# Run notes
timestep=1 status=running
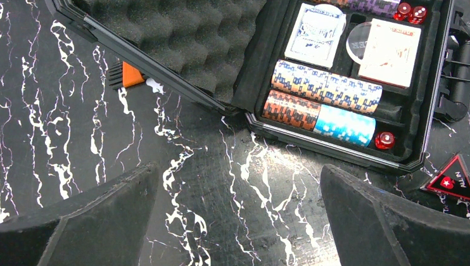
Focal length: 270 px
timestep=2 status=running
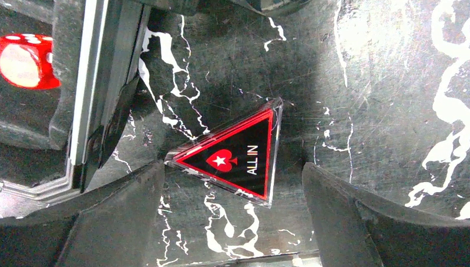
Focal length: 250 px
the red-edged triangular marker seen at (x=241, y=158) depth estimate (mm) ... 141
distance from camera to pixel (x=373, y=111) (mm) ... 131
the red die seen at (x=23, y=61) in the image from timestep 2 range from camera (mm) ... 93
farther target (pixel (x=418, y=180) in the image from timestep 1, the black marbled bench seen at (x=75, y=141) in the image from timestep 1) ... black marbled bench seen at (x=75, y=141) in the image from timestep 1
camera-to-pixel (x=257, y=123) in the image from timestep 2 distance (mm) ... 130
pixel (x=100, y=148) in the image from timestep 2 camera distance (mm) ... 97
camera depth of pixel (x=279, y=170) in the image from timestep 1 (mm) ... 366
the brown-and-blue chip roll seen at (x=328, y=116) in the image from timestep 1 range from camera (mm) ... 330
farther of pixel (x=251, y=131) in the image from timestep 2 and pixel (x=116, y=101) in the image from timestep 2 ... pixel (x=251, y=131) in the image from timestep 2
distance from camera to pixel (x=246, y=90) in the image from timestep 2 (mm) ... 126
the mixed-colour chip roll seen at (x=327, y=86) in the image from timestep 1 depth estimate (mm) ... 341
